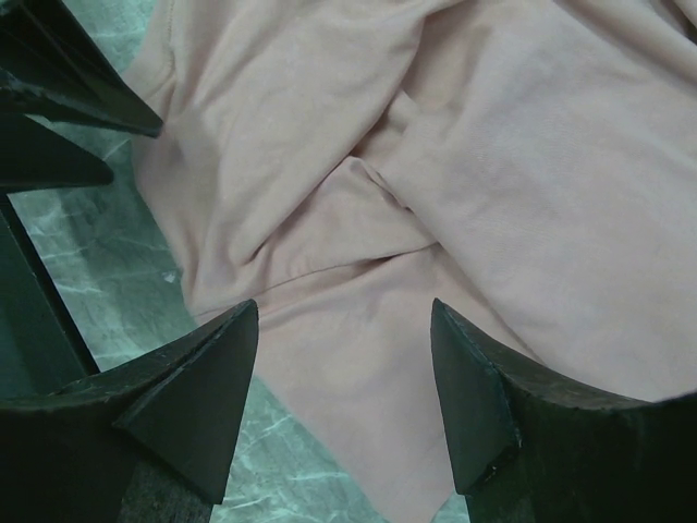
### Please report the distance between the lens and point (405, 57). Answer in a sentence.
It's roughly 237 mm from the lens.

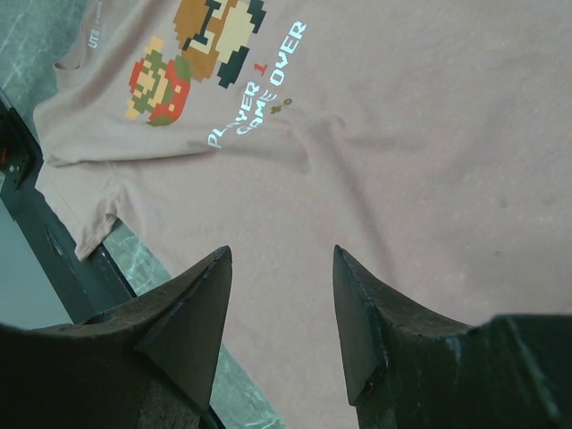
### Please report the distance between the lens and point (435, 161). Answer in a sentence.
It's roughly 241 mm from the lens.

